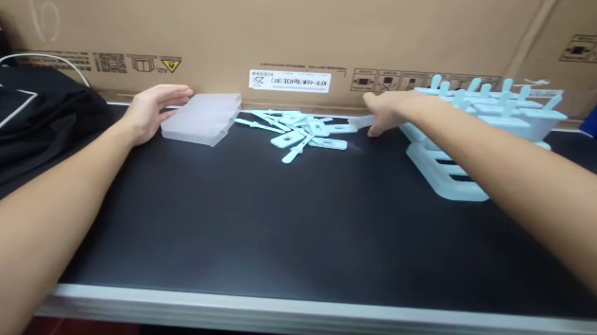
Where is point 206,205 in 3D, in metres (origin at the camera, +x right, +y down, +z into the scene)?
(-0.099, 0.050, 0.343)

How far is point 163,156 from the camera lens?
0.402 meters

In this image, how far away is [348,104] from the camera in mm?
547

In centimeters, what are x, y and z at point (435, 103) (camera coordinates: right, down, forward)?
(15.2, -9.5, 33.8)

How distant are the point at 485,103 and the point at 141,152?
50.9cm

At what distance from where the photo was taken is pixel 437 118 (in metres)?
0.320

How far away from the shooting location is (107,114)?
18.17 inches

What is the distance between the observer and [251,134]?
1.551ft

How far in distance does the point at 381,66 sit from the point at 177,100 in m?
0.364

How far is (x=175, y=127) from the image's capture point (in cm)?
42.0

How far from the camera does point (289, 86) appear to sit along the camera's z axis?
510mm

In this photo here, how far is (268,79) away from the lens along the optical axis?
19.71 inches

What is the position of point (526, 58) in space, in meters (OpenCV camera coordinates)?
(0.378, -0.239, 0.489)

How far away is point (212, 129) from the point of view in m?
0.415
